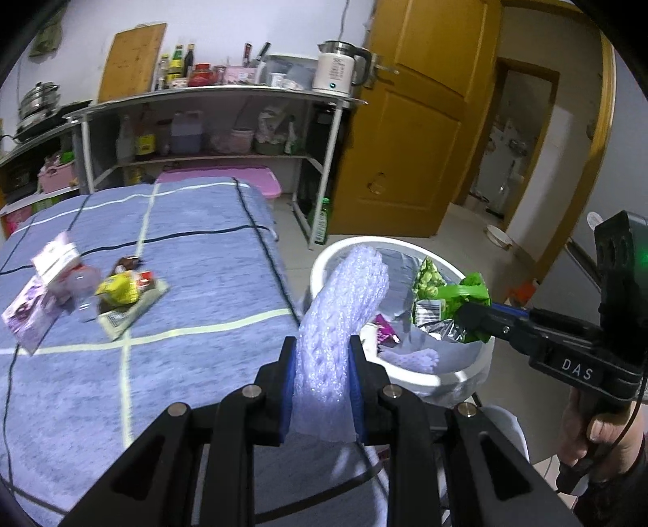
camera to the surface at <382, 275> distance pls In this image, the depth of the surface at <382, 275> is roughly 14.2cm.
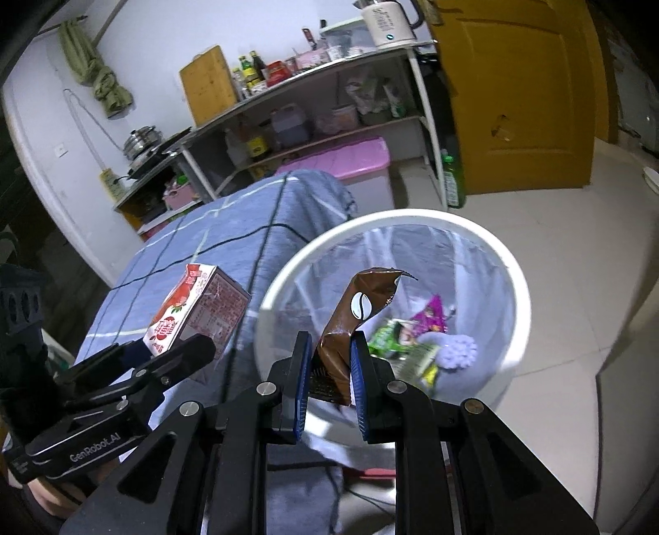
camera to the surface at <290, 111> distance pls In this image, the depth of the surface at <290, 111> is roughly 100.6cm.
